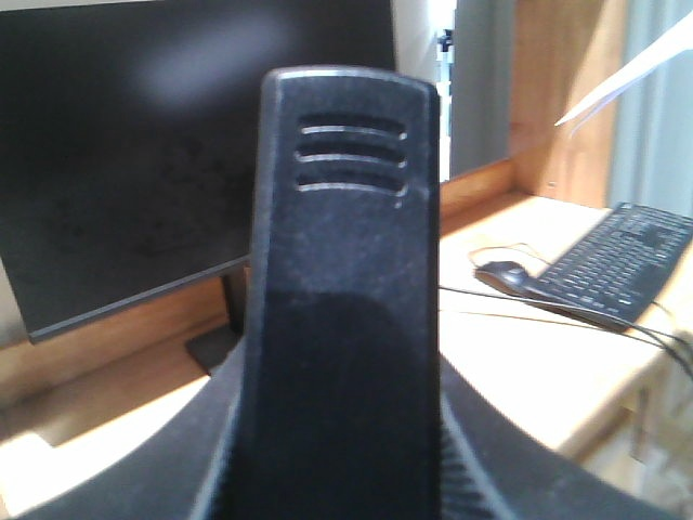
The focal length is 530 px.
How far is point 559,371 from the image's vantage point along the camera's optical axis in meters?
0.628

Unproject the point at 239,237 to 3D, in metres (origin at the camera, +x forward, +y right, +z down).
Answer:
(0.670, -0.118, 0.002)

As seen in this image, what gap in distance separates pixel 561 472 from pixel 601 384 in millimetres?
619

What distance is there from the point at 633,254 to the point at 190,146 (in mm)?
680

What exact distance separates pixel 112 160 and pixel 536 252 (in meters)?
0.674

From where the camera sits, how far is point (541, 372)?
24.76 inches

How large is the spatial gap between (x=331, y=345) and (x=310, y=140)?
0.033m

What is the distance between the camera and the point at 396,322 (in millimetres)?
81

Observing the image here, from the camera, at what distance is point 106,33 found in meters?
0.524

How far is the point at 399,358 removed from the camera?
8.1 centimetres

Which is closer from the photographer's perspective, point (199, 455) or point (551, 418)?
point (199, 455)

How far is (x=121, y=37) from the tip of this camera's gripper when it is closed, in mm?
516

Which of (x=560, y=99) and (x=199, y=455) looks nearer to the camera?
(x=199, y=455)

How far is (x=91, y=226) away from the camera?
0.557 meters

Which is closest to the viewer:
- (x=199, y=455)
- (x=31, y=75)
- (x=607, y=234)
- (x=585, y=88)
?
(x=199, y=455)

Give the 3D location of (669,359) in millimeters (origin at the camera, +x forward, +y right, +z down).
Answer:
(649, 405, 148)

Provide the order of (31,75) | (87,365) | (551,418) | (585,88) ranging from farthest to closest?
(585,88)
(87,365)
(551,418)
(31,75)

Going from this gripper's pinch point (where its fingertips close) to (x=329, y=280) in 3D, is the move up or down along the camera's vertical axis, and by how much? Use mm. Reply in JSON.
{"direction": "up", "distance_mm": 23}

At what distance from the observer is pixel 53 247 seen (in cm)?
53.9

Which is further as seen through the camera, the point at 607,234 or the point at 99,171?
the point at 607,234

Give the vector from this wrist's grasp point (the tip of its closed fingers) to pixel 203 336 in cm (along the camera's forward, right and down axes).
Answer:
(65.9, -19.0, 11.6)

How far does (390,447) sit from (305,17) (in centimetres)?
65.3

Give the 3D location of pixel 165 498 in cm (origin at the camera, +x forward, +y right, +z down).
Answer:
(6.0, -1.9, 2.9)

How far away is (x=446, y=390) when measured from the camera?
8.7 cm

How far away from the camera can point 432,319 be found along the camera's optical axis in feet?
0.275

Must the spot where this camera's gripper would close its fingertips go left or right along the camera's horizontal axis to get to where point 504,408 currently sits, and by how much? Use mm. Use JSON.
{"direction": "right", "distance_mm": 184}

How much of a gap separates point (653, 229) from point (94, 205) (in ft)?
2.798
